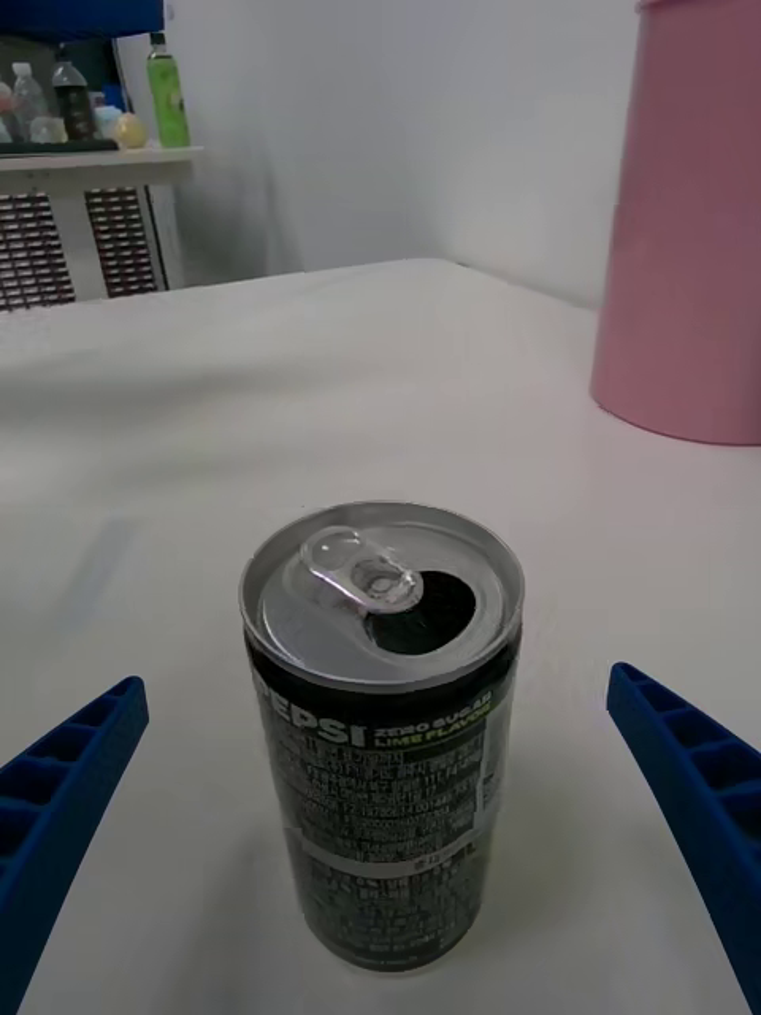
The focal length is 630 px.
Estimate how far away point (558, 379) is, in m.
0.470
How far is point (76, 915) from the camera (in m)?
0.161
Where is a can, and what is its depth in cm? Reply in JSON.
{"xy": [382, 722], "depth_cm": 9.7}
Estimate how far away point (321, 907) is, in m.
0.139
